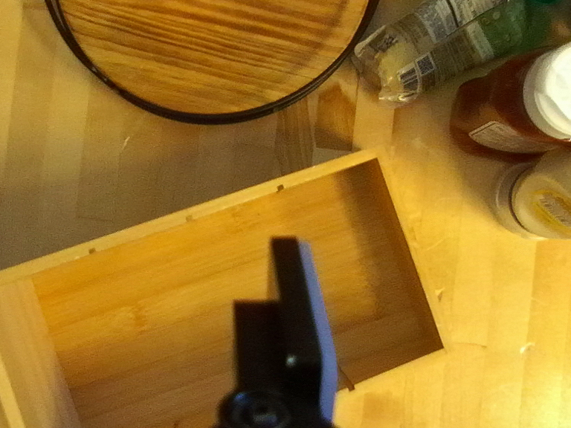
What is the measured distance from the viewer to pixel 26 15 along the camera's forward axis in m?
0.563

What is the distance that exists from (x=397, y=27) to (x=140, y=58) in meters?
0.181

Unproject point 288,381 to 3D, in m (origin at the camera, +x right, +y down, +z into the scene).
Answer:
(0.000, 0.024, 0.112)

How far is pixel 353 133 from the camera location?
57.9cm

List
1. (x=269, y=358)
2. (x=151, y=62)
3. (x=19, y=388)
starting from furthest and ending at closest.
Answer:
(x=151, y=62), (x=19, y=388), (x=269, y=358)

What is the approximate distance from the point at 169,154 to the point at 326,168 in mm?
132

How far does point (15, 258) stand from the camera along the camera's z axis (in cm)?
56.0

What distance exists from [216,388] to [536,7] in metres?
0.353

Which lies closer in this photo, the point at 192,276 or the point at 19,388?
the point at 19,388

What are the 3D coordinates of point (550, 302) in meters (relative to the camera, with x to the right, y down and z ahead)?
(0.191, 0.065, 0.587)

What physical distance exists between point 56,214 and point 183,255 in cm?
9.9

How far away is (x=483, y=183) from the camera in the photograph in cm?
58.5

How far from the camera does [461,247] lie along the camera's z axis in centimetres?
58.3

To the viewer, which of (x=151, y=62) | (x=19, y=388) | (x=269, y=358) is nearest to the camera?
(x=269, y=358)

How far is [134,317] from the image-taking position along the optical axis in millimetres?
555

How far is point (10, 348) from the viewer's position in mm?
454

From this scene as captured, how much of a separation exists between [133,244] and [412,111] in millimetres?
225

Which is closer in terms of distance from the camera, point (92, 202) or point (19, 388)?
point (19, 388)

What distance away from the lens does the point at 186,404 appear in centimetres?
55.7

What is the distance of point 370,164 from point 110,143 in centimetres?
18.9

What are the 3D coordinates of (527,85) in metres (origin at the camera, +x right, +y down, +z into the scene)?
(0.133, -0.072, 0.448)

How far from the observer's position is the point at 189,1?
0.547 meters
